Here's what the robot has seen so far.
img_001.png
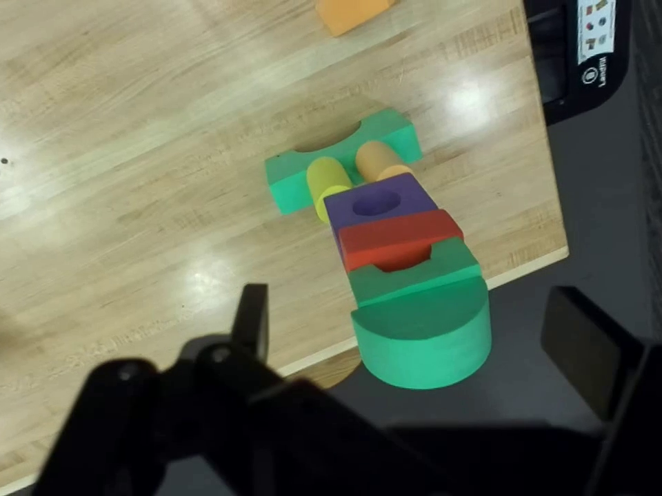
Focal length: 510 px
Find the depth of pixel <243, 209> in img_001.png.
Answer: Roughly 59.8cm.
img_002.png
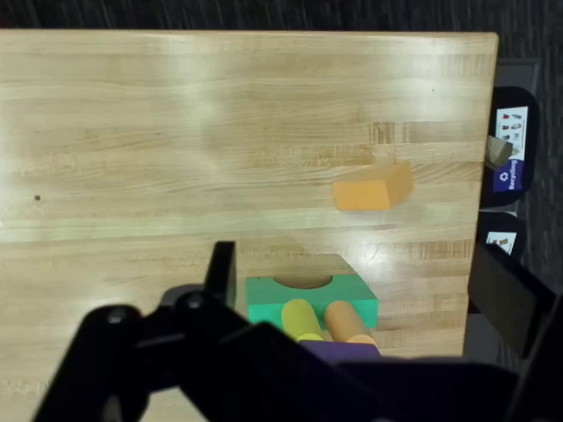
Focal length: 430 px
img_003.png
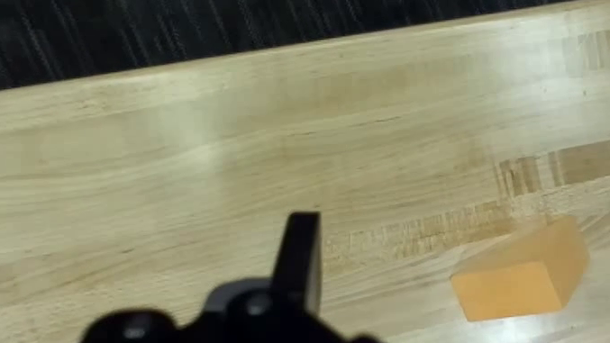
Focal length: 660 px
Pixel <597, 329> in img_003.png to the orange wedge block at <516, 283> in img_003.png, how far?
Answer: Roughly 9.8cm in a straight line.
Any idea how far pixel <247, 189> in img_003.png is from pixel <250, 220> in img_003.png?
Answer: Around 2.1cm.
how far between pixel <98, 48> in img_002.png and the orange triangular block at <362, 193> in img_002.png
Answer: I get 35.0cm.
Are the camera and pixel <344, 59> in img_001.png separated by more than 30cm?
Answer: yes
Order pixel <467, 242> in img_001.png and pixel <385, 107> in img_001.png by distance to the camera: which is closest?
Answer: Pixel <385, 107> in img_001.png is nearer the lens.
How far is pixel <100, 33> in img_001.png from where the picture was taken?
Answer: Approximately 48.3cm.
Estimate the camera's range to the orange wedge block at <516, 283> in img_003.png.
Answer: Around 44.2cm.
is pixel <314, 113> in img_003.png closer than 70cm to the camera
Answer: yes
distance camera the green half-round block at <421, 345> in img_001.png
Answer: Around 27.1cm.
